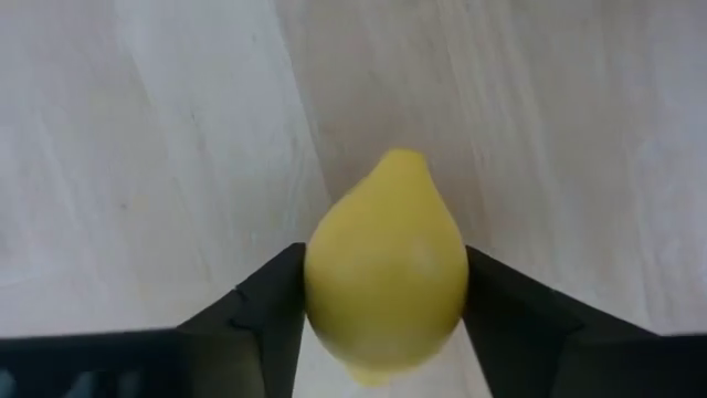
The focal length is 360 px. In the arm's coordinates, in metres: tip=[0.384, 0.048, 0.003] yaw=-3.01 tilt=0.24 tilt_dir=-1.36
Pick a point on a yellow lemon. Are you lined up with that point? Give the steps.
Yellow lemon: pixel (386, 260)
Going straight down, the gripper lands at: (389, 265)
Gap right in the image ≈ -0.003 m
Gap up in the image ≈ 0.009 m
Image right, in the arm's axes = (cos(yaw), sin(yaw)) = (cos(-3.01), sin(-3.01)) = (-0.991, -0.131)
Image up, in the arm's axes = (-sin(yaw), cos(yaw)) = (0.131, -0.991)
Move = gap right × image right + gap up × image up = -0.003 × (-0.991, -0.131) + 0.009 × (0.131, -0.991) = (0.004, -0.009) m
Target = tip + move = (0.384, 0.048) + (0.004, -0.009) = (0.388, 0.039) m
Distance to move = √(0.004² + (-0.009)²) = 0.010 m
Lined up (within 0.02 m)? 0.010 < 0.02, so yes
